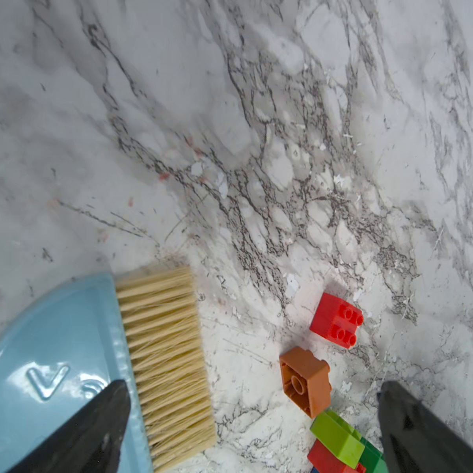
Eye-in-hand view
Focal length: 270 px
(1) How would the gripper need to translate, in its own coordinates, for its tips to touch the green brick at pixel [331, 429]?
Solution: 2.6 inches to the right, 5.5 inches down and 2.7 inches forward
